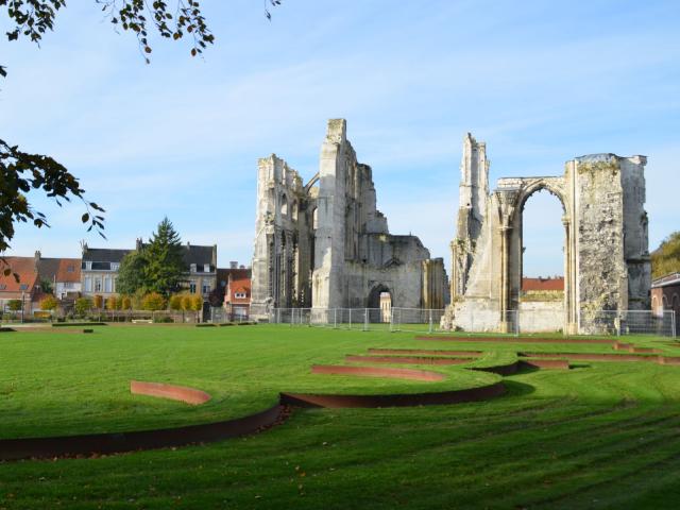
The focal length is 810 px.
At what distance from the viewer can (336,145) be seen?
64188 mm

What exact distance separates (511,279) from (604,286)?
5.86 meters

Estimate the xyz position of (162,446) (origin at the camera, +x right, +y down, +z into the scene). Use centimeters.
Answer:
(-211, 228, 966)

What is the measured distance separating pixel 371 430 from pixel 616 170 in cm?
3510

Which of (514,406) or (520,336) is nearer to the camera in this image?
(514,406)

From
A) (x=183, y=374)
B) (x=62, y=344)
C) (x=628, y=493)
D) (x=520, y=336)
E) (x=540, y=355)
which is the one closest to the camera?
(x=628, y=493)

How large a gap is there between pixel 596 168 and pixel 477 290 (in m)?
9.74

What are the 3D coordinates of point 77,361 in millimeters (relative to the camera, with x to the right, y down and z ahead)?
(-6908, 2805, 21375)

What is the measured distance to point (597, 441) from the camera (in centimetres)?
1016

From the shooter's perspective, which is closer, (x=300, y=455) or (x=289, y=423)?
(x=300, y=455)

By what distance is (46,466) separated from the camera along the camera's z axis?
28.1 feet

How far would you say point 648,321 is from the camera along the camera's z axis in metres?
40.6

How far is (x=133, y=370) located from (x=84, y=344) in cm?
1052

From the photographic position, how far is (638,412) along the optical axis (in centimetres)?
1276

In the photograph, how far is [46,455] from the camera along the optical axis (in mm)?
9117

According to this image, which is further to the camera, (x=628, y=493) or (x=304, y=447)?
(x=304, y=447)

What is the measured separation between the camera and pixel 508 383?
17000 mm

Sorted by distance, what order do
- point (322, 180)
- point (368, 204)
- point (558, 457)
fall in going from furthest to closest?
point (368, 204), point (322, 180), point (558, 457)

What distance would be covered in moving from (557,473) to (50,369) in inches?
556

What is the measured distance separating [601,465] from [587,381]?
9.14 m

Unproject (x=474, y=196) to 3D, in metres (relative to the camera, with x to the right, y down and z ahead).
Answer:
(10.69, -4.69, 64.69)

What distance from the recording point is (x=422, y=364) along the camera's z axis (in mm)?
20203

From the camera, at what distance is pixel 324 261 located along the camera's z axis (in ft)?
210
